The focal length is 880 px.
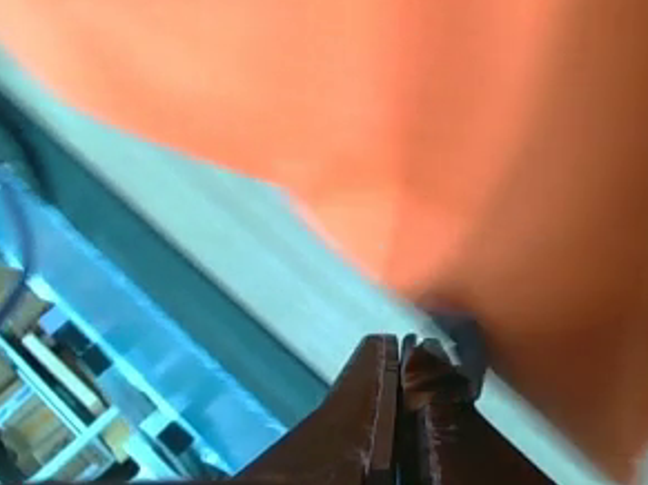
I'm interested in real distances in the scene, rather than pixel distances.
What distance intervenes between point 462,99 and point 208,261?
0.812ft

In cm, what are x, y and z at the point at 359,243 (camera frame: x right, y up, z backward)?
(0.6, 0.0, -13.6)

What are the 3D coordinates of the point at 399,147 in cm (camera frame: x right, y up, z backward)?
(1.0, 1.2, -11.5)

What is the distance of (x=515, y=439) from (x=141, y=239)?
223mm

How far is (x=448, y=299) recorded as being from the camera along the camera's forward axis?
0.428ft

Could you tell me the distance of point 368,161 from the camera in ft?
0.395

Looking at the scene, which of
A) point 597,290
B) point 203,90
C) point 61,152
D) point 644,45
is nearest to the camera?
point 644,45

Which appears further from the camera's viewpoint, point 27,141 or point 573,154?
point 27,141

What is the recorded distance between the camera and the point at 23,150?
1.411 ft

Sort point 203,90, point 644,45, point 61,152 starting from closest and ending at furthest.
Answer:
point 644,45 < point 203,90 < point 61,152

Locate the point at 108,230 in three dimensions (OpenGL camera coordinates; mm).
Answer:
(-103, 6, -433)

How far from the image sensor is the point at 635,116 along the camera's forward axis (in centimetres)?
8.8

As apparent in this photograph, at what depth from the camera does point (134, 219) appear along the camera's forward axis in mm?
380

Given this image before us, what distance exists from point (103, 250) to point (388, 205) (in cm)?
37.0

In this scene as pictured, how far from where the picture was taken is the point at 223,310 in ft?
1.214

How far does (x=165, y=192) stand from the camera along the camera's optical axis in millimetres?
320

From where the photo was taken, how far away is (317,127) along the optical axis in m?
0.122

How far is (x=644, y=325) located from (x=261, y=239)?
6.70 inches

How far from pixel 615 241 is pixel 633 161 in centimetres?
1.4

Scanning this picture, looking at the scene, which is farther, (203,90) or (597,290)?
(203,90)

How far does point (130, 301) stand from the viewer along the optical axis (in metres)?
0.525

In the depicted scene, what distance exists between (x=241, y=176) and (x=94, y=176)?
16.1cm
